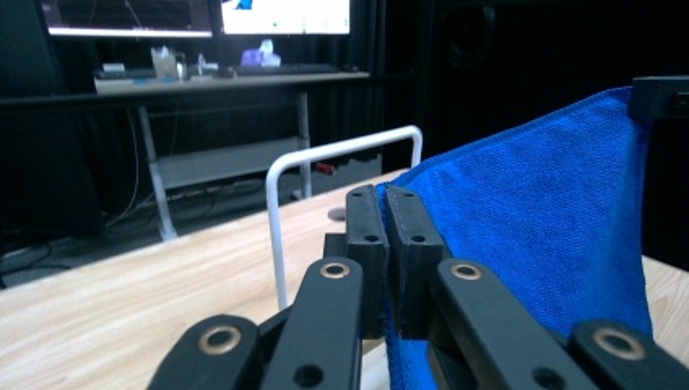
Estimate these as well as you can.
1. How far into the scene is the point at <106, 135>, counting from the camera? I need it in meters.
~1.68 meters
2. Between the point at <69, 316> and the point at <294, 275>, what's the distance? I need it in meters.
~0.24 meters
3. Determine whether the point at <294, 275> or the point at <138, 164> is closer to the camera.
the point at <294, 275>
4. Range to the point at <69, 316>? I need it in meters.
~0.37 meters
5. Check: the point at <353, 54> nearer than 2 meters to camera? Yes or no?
no
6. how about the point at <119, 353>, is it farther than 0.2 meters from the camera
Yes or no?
yes
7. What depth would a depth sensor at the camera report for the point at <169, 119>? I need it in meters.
~1.76 meters
